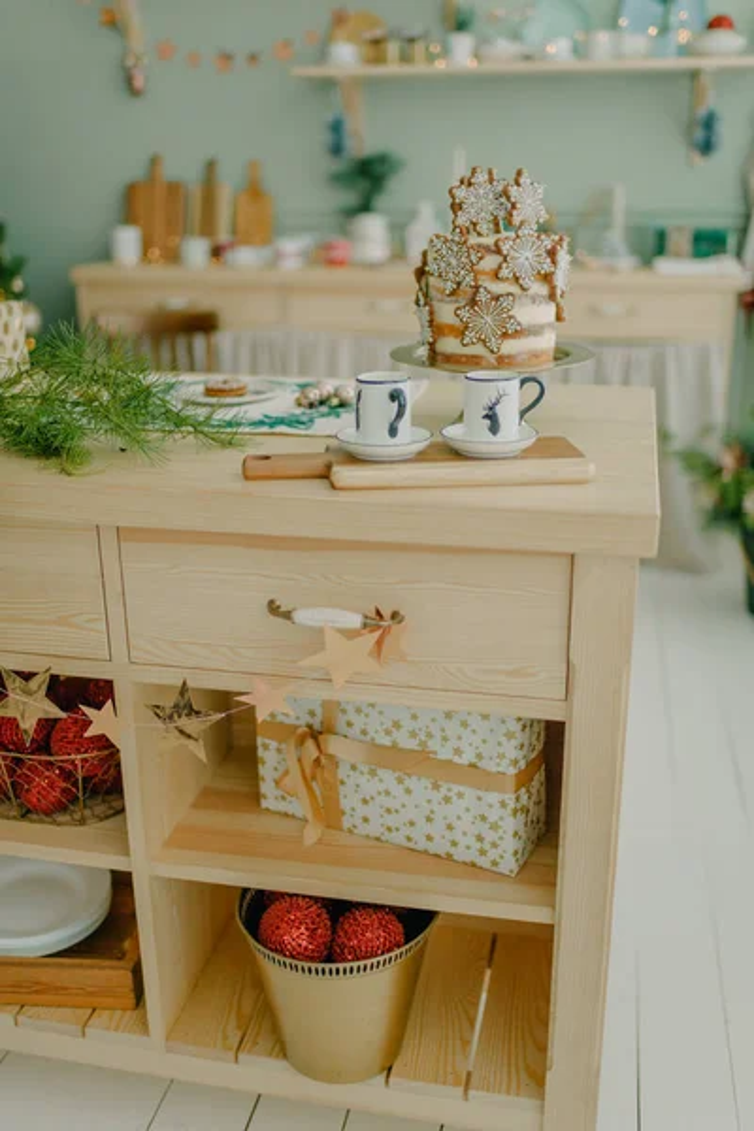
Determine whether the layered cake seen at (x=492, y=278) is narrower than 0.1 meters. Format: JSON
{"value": false}
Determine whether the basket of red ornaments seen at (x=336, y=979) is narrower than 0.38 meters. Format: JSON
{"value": true}
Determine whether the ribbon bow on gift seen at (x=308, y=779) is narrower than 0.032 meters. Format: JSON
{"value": false}
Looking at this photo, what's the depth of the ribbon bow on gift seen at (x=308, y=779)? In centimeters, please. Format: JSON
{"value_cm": 236}
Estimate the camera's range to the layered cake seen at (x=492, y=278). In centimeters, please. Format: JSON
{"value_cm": 222}
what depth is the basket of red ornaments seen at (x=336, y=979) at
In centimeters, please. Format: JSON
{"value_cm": 229}
